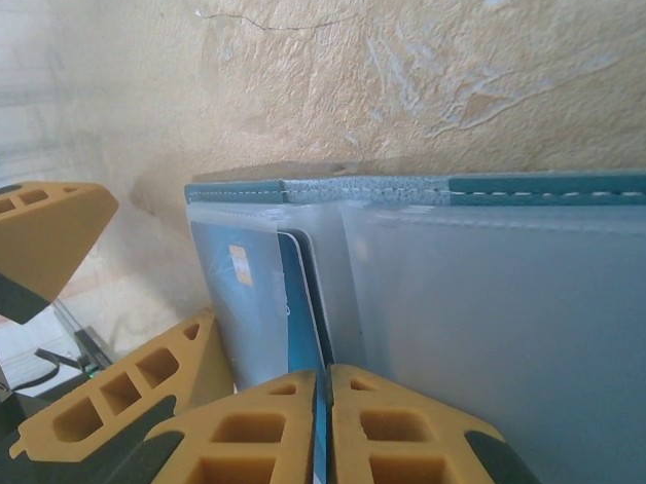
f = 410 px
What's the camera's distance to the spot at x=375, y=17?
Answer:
6.9 cm
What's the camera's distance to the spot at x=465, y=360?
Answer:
7.2 cm
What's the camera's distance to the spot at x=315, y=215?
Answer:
8.7 cm
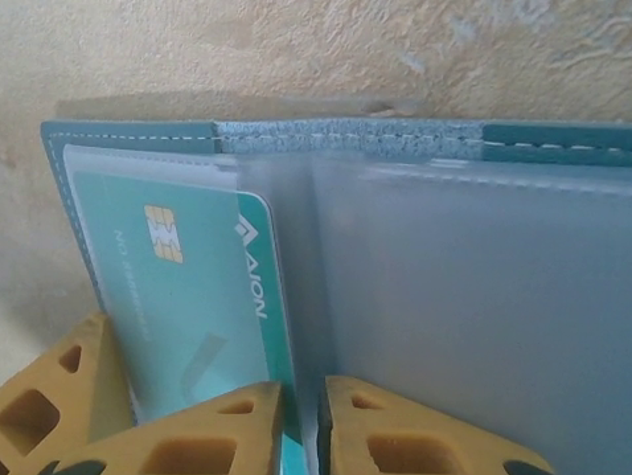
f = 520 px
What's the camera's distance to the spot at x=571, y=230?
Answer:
6.1 cm
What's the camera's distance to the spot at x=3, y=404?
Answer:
10.6 cm
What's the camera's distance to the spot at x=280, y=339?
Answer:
9.4 cm
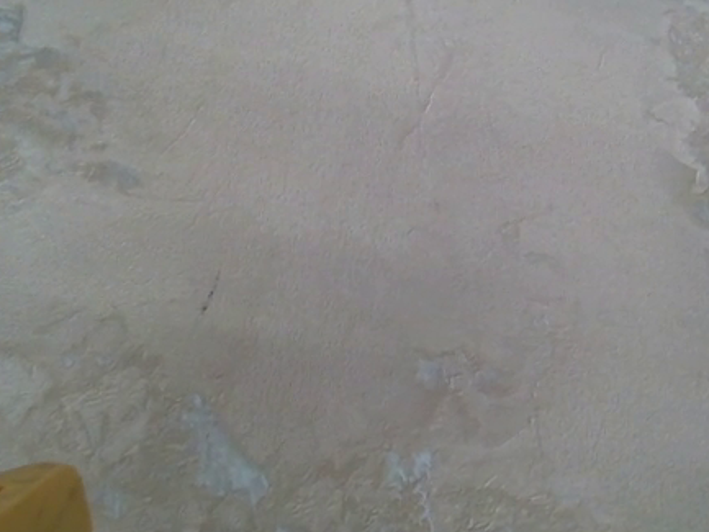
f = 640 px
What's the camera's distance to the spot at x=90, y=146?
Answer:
21.9 cm
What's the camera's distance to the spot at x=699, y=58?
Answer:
28.0 cm
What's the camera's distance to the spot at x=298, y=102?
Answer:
23.8 cm
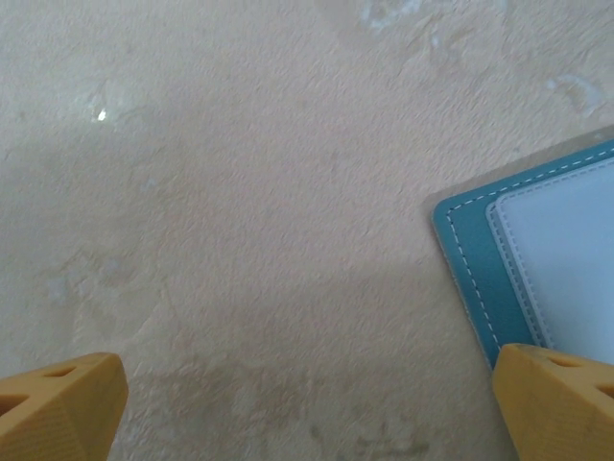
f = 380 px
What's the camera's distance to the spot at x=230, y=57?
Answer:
11.7 cm
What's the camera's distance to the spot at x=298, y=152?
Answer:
11.1 cm
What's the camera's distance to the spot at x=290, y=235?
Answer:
10.9 cm
